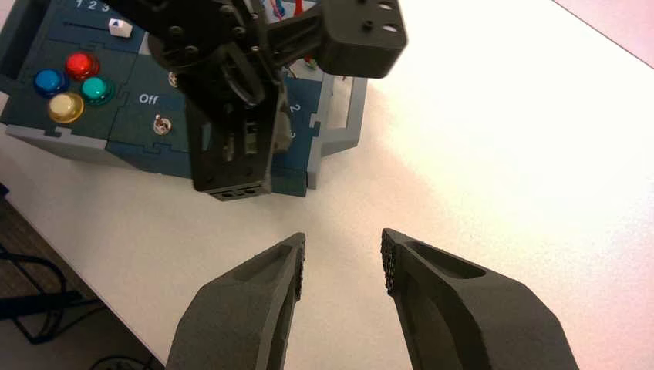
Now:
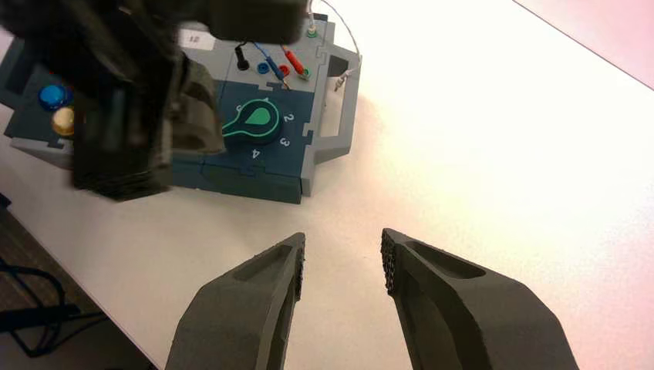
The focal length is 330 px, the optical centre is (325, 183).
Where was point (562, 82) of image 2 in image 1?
[578, 74]
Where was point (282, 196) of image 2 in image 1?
[287, 189]
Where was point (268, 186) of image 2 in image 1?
[273, 179]
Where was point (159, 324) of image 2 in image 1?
[160, 317]
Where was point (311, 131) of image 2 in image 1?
[318, 122]
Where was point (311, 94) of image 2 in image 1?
[319, 83]
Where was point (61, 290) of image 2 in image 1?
[62, 277]
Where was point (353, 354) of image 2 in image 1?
[357, 350]
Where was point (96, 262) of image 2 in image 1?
[96, 253]
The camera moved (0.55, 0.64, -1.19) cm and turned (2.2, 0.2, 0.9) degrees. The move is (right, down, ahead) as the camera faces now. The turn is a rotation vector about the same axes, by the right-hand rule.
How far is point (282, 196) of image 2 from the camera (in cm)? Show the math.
Match in image 1: (287, 189)
Lens distortion: small
Corrected for the turn = (287, 189) rotated by (-2.2, -0.2, -0.9) degrees = (286, 202)
Parallax in y = 202 − 196 = 6 px, too small to triangulate
Depth ≈ 37.5 cm
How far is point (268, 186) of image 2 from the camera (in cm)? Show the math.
Match in image 1: (273, 179)
Lens distortion: small
Corrected for the turn = (273, 179) rotated by (-2.2, -0.2, -0.9) degrees = (272, 193)
Parallax in y = 193 − 186 = 7 px, too small to triangulate
Depth ≈ 35.1 cm
